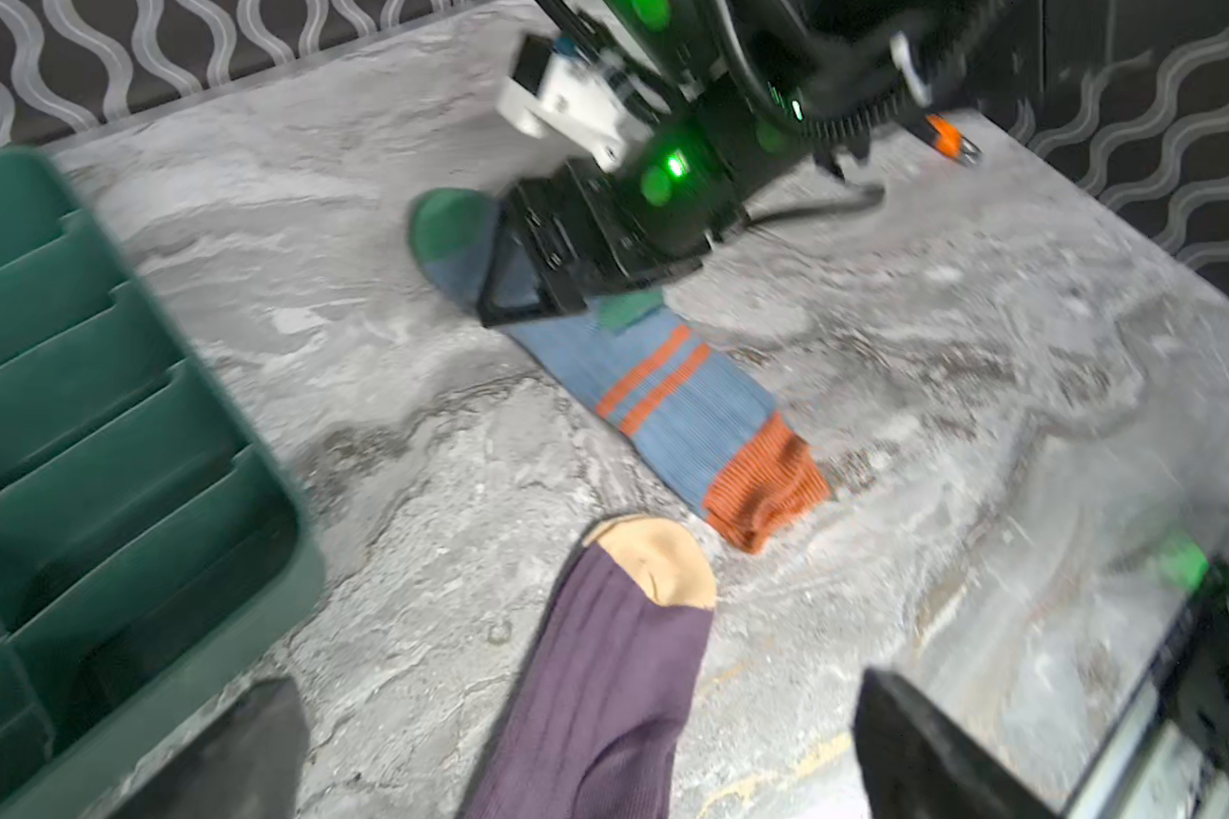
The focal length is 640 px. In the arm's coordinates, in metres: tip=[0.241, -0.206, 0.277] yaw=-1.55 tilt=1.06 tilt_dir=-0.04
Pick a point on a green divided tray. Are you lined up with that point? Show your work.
Green divided tray: pixel (1, 544)
Spot straight below the gripper: (526, 788)
Gap right in the image ≈ -0.252 m
Gap up in the image ≈ 0.093 m
Image right, in the arm's axes = (cos(yaw), sin(yaw)) = (cos(-1.55), sin(-1.55)) = (0.021, -1.000)
Image up, in the arm's axes = (-sin(yaw), cos(yaw)) = (1.000, 0.021)
Move = gap right * image right + gap up * image up = -0.252 * (0.021, -1.000) + 0.093 * (1.000, 0.021) = (0.088, 0.254) m
Goal = tip + move = (0.241, -0.206) + (0.088, 0.254) = (0.329, 0.048) m
Length of the move = sqrt(0.088^2 + 0.254^2) = 0.269 m
Lined up (within 0.02 m)? 0.269 >= 0.02, so no
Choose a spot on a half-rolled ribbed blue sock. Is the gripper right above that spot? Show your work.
Half-rolled ribbed blue sock: pixel (629, 358)
Spot straight below the gripper: (526, 788)
Gap right in the image ≈ 0.061 m
Gap up in the image ≈ 0.232 m
Image right, in the arm's axes = (cos(yaw), sin(yaw)) = (cos(-1.55), sin(-1.55)) = (0.021, -1.000)
Image up, in the arm's axes = (-sin(yaw), cos(yaw)) = (1.000, 0.021)
Move = gap right * image right + gap up * image up = 0.061 * (0.021, -1.000) + 0.232 * (1.000, 0.021) = (0.233, -0.056) m
Goal = tip + move = (0.241, -0.206) + (0.233, -0.056) = (0.474, -0.262) m
Length of the move = sqrt(0.233^2 + (-0.056)^2) = 0.240 m
Lined up (within 0.02 m)? 0.240 >= 0.02, so no
